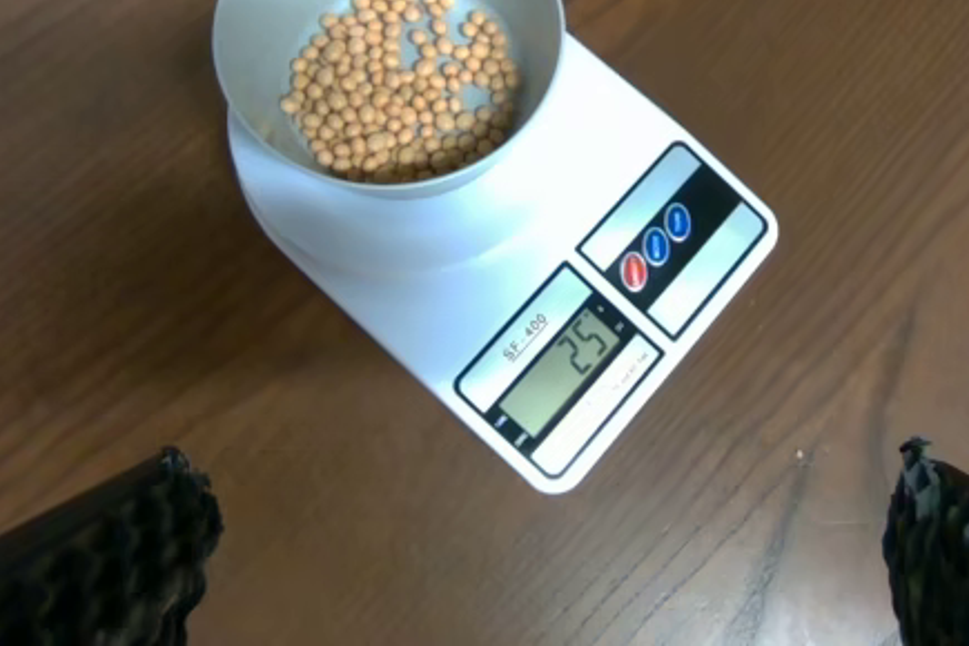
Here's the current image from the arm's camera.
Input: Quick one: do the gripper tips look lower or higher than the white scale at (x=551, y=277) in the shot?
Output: lower
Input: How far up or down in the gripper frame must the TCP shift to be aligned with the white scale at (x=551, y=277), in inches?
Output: down 3
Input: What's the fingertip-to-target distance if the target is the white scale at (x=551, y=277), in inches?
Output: 8
